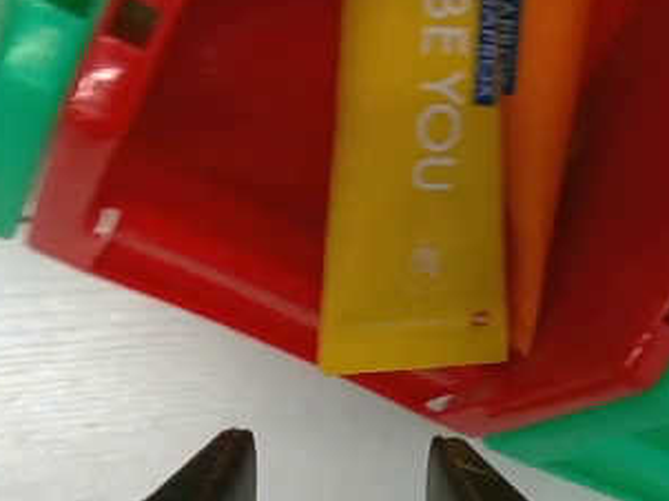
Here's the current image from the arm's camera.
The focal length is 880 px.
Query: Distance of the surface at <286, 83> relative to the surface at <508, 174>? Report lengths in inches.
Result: 2.3 inches
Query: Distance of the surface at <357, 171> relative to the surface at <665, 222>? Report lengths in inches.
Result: 2.5 inches
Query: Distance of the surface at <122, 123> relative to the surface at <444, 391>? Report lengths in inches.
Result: 4.0 inches
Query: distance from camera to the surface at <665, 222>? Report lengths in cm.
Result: 17.5 centimetres
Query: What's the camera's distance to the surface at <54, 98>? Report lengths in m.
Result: 0.139 metres
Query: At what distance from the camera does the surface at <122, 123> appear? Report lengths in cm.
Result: 14.1 centimetres
